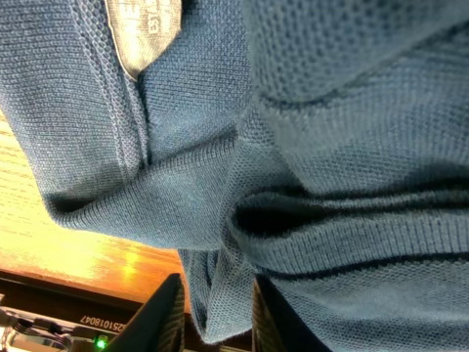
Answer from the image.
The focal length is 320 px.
<question>Align with the blue fabric at pixel (308,153): left or right?
[A] right [B] left</question>
<answer>A</answer>
